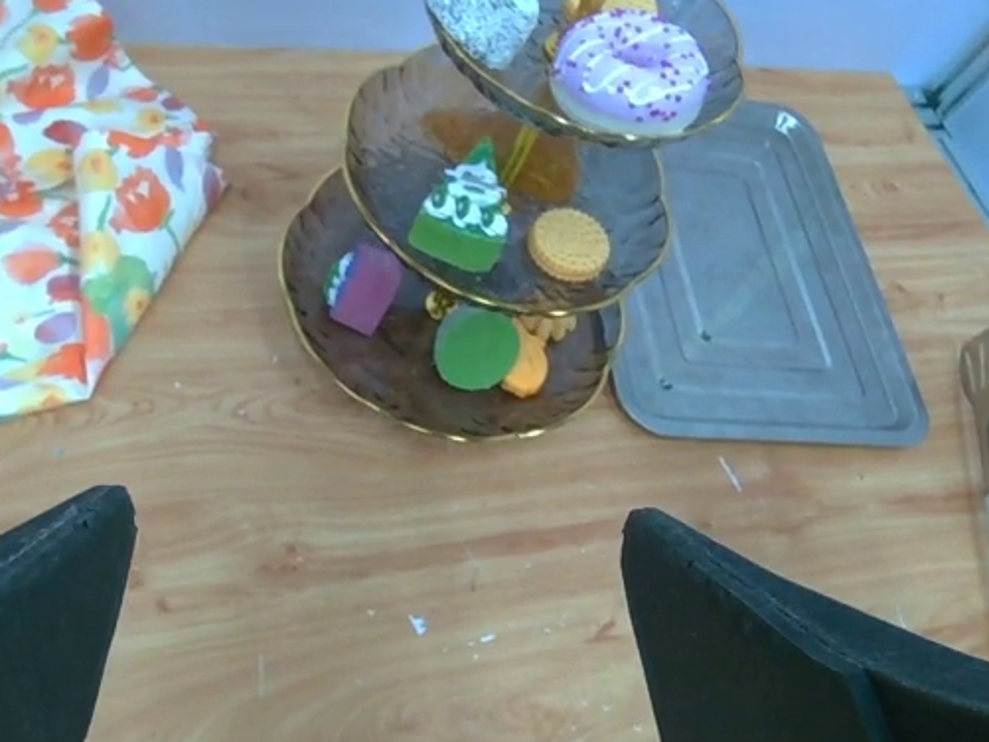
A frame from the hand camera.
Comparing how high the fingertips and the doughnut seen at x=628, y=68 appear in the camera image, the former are lower.
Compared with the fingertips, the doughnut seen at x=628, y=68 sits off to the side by 4.0 inches to the right.
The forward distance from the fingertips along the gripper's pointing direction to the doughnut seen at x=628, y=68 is 10.3 inches.
